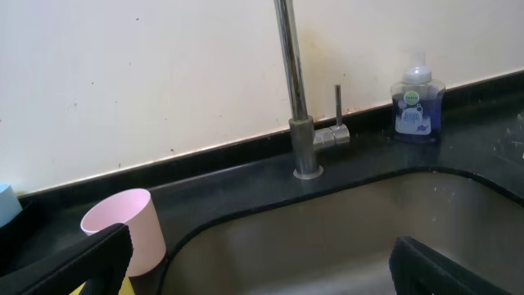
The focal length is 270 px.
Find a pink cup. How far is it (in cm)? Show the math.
Location: (126, 208)
Endpoints: (104, 200), (162, 258)
Span in pixels = sqrt((162 - 104)^2 + (258 - 200)^2) = 82 px
Real span: about 10.2 cm
Depth = focal length * real span / span in pixels = 270 * 10.2 / 82 = 33.6 cm
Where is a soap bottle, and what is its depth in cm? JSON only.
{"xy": [417, 93], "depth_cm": 44.2}
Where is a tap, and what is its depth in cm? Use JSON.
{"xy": [309, 140], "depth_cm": 42.0}
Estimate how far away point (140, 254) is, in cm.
30.4
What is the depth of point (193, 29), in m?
0.431
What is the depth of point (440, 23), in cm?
48.9
